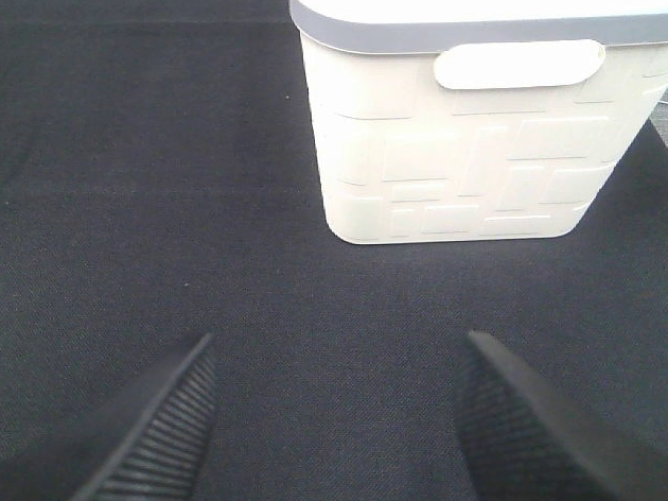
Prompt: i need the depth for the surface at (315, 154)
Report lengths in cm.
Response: 51.4 cm

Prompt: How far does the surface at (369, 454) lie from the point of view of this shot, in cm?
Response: 35.1 cm

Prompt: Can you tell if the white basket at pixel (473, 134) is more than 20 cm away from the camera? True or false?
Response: true

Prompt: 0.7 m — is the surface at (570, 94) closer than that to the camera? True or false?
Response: true

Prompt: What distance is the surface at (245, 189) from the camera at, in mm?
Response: 486 mm

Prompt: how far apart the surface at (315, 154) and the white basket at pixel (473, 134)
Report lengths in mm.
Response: 209 mm

